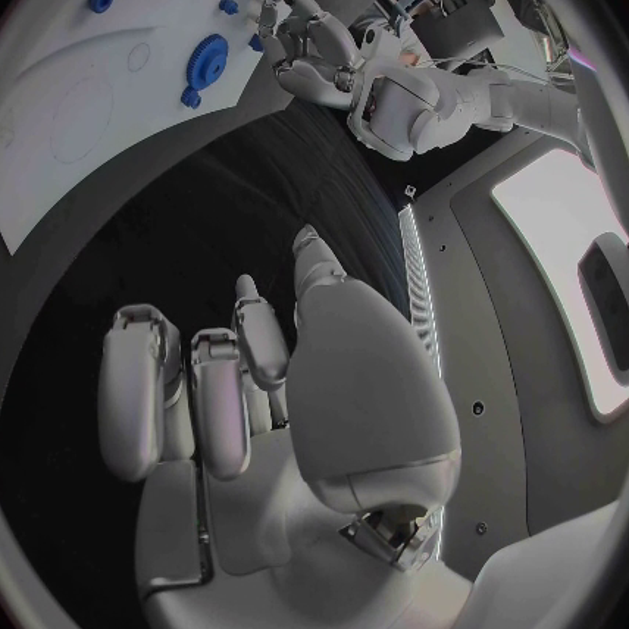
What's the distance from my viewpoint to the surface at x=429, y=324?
1720 mm
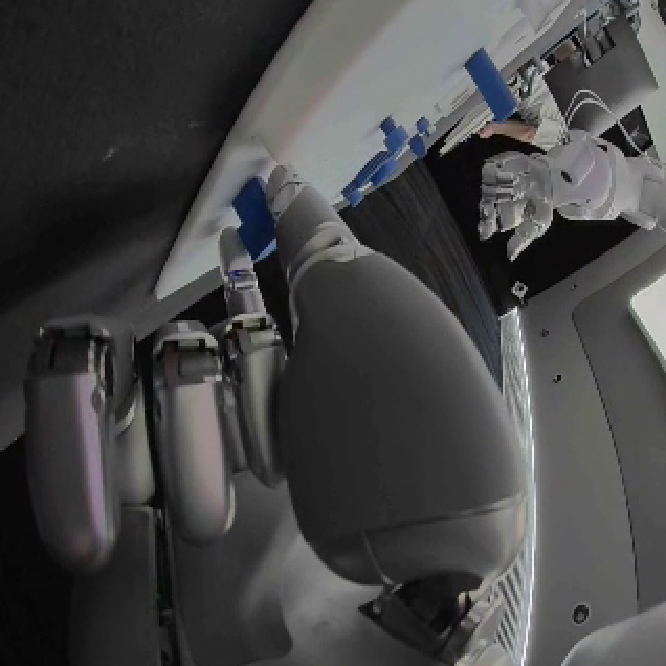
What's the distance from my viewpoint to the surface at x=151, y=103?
52 mm
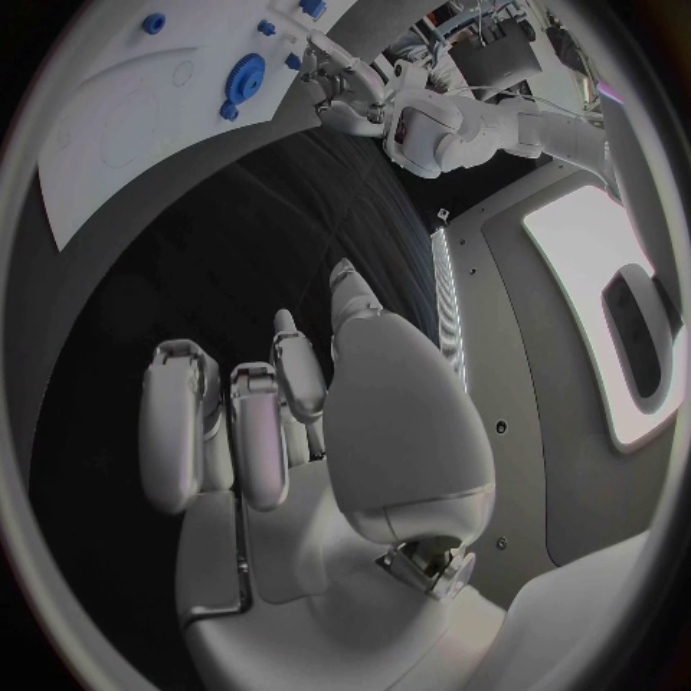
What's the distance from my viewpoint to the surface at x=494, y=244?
1792 mm
